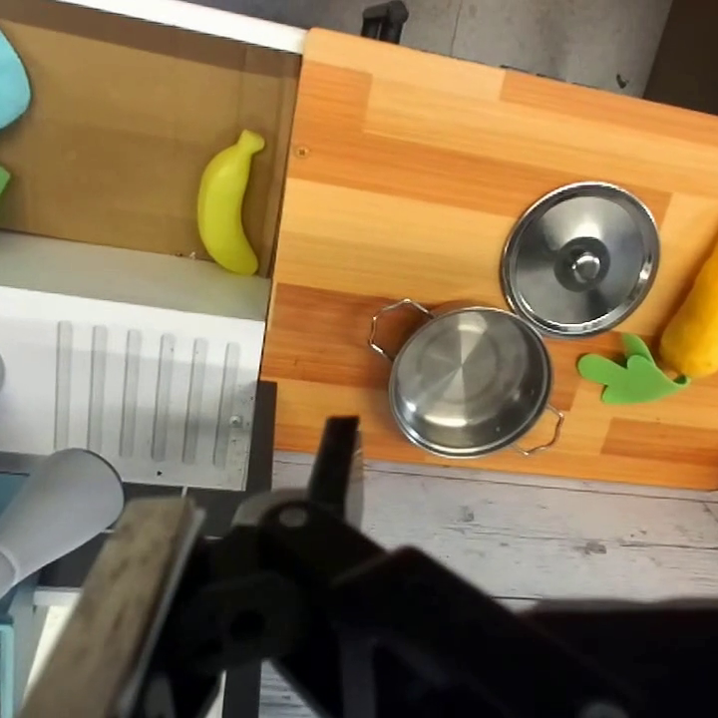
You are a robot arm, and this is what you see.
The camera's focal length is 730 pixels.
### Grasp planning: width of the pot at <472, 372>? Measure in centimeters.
9.8 centimeters

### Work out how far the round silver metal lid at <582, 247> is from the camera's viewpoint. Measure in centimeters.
43.3 centimeters

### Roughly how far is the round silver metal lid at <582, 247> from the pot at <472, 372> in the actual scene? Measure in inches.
4.0 inches

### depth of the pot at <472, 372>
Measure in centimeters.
45.5 centimeters

